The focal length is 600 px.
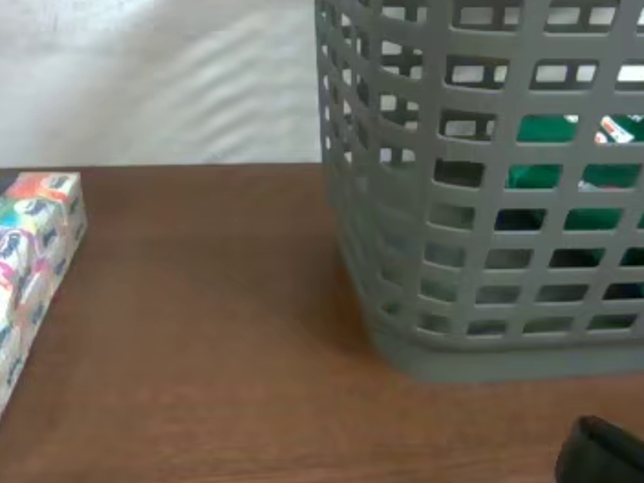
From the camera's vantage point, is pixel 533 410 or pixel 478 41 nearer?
pixel 478 41

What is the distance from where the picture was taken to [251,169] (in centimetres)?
60.9

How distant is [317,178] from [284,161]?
0.172 feet

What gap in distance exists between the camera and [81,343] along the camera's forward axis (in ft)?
1.195

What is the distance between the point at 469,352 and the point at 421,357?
0.088ft

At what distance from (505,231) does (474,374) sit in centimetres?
11.0

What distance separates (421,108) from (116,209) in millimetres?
347

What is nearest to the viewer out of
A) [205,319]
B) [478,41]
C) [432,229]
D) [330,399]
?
[478,41]

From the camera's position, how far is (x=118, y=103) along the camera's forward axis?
22.51 inches

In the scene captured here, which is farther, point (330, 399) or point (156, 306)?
point (156, 306)

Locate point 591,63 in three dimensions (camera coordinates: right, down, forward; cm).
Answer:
(10.5, -7.0, 24.0)

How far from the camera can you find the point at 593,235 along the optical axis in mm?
294

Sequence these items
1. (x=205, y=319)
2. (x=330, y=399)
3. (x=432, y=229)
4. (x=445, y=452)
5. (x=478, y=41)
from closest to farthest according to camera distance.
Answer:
1. (x=478, y=41)
2. (x=432, y=229)
3. (x=445, y=452)
4. (x=330, y=399)
5. (x=205, y=319)

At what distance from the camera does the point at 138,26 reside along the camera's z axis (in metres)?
0.538

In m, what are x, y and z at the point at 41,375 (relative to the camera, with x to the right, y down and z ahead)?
(-0.166, 0.080, 0.338)

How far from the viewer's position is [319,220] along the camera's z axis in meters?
0.522

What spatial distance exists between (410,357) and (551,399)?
8.4cm

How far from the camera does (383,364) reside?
370 mm

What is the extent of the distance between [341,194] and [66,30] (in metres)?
0.323

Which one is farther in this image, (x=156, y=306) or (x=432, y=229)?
(x=156, y=306)

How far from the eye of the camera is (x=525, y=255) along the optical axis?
30.8cm

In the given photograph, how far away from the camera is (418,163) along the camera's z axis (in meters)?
0.275

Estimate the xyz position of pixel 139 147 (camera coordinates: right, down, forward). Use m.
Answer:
(-0.187, -0.097, 0.597)
